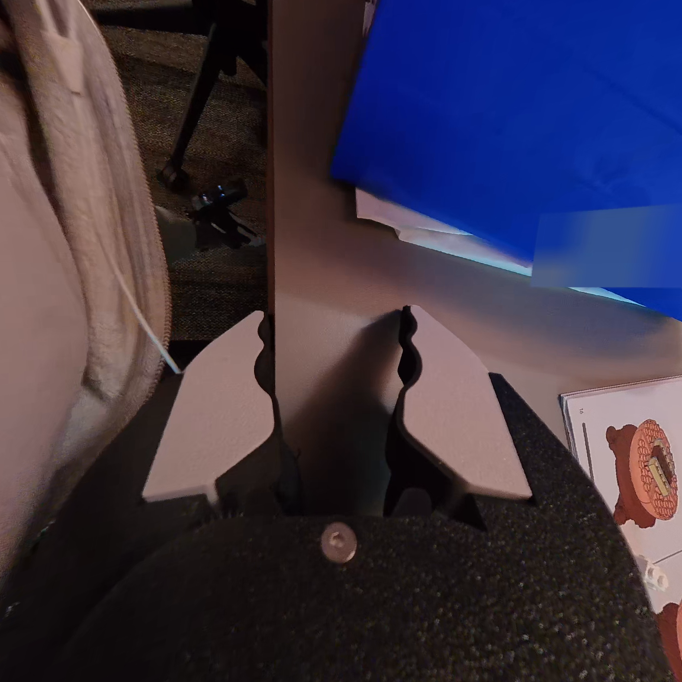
Q: the camera and point <468, 215> less than 0.26 m apart?
A: yes
Q: the camera and point <581, 123> less than 0.06 m apart?
A: no
Q: the camera and point <236, 449> less than 0.1 m apart?
A: yes
